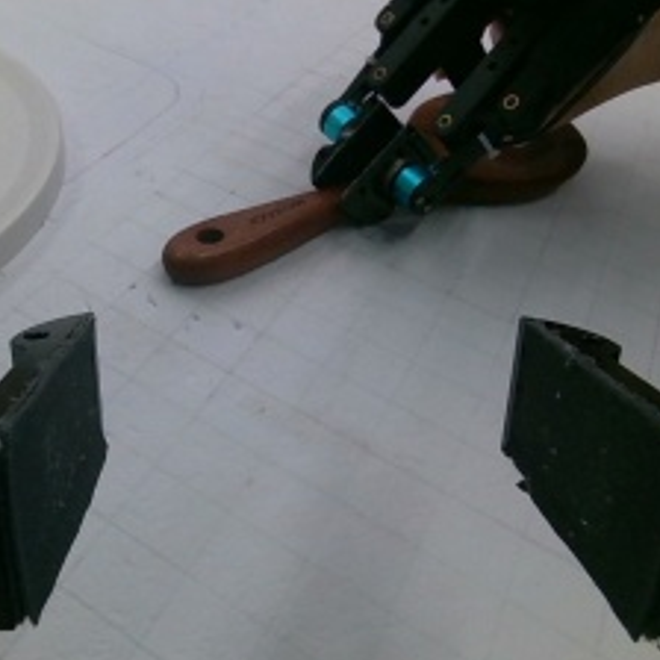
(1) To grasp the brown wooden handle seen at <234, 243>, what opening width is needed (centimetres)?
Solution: It measures about 2.1 centimetres.
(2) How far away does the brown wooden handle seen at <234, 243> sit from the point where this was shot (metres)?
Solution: About 0.222 metres.
